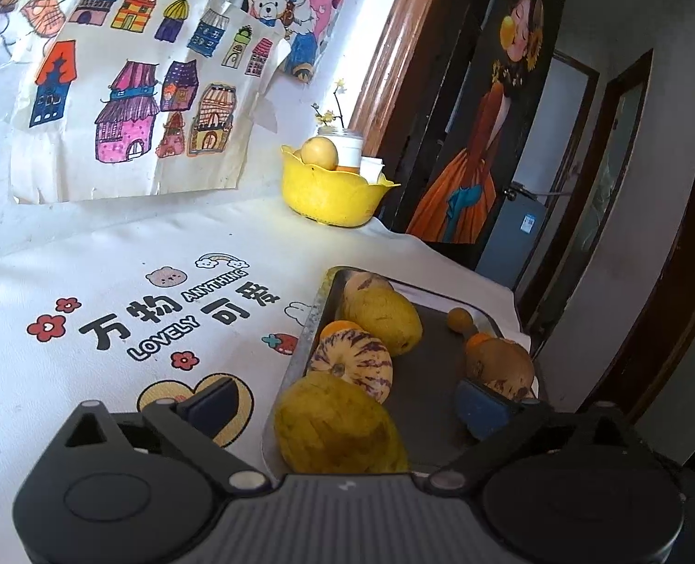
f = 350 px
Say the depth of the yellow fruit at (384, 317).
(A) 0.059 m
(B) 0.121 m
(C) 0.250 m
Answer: (C)
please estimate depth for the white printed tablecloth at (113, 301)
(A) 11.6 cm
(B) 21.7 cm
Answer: (B)
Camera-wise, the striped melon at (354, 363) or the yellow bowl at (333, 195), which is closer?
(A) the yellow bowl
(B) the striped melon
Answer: (B)
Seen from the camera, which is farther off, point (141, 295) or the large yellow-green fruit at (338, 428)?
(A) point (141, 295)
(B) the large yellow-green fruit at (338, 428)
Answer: (A)
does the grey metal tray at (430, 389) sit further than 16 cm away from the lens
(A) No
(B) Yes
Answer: (B)
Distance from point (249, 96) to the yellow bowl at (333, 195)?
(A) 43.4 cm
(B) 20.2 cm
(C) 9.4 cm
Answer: (B)
